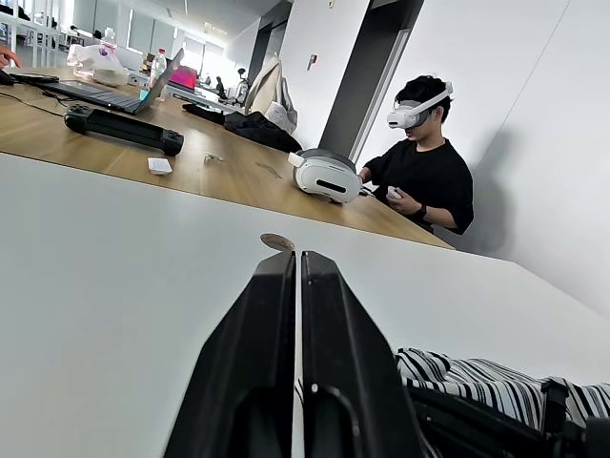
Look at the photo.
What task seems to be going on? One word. Teleoperation
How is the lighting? Bright, with washed-out whites
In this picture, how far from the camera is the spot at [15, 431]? About 12.7cm from the camera.
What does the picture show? A black gripper points over a white surface, with a person in a white VR headset beside a wooden table holding another headset, a laptop and other items.
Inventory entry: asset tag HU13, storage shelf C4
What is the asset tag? The asset tag is HU13.
